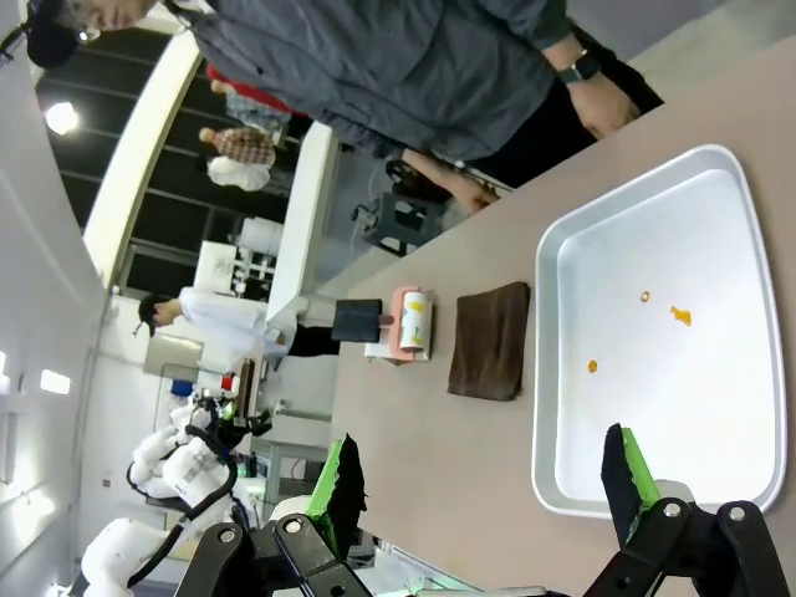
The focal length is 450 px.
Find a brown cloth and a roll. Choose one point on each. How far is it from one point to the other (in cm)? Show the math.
Brown cloth: pixel (490, 317), depth: about 65.1 cm
Roll: pixel (416, 314), depth: about 78.6 cm
Offset across the image: about 10.2 cm
Depth offset = 78.6 - 65.1 = 13.5 cm
Total distance = sqrt(offset across the image^2 + depth offset^2) = sqrt(10.2^2 + 13.5^2) = 16.9 cm
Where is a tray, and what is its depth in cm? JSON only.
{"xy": [673, 239], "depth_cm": 40.6}
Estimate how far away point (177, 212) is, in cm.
548.5
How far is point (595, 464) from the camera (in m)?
0.440
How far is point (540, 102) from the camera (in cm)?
61.5
